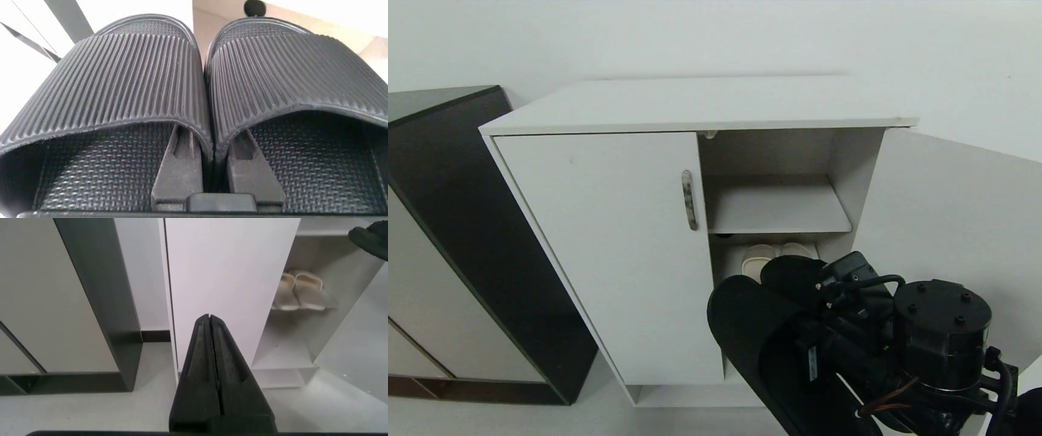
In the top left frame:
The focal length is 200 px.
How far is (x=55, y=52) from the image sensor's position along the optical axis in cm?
77.5
